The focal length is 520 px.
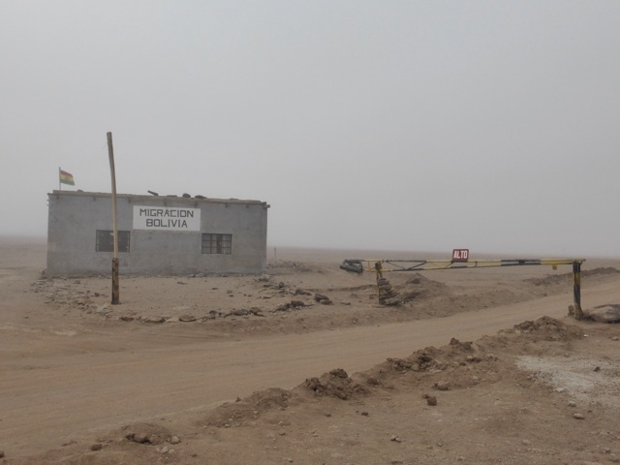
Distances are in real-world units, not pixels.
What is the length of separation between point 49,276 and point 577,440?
72.9 ft

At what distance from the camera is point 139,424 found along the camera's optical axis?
477 centimetres

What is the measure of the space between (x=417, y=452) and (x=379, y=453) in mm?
352

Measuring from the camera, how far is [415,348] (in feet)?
31.3

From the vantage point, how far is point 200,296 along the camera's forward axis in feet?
54.0

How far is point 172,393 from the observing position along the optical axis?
6527 mm

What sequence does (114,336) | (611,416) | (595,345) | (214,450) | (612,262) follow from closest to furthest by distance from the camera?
(214,450)
(611,416)
(595,345)
(114,336)
(612,262)

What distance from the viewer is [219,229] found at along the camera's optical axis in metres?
24.8

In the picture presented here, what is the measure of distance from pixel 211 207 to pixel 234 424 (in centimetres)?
2037

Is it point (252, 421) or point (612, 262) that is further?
point (612, 262)

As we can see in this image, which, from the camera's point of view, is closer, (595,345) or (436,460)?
(436,460)

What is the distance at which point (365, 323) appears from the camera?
13273mm

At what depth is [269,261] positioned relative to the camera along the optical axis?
127 feet

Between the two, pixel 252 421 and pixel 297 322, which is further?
pixel 297 322

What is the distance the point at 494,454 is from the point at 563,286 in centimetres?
1827

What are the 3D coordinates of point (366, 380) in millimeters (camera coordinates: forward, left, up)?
(6562, -716, -1868)

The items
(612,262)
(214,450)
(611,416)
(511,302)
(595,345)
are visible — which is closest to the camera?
(214,450)

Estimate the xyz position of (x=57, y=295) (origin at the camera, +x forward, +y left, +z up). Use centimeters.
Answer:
(1634, 795, -200)

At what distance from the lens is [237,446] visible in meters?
4.55

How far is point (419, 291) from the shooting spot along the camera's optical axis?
16.8 metres

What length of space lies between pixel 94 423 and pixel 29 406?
128 cm

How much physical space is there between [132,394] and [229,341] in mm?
4464

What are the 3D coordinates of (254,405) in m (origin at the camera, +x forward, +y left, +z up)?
(5.47, 0.59, -1.82)
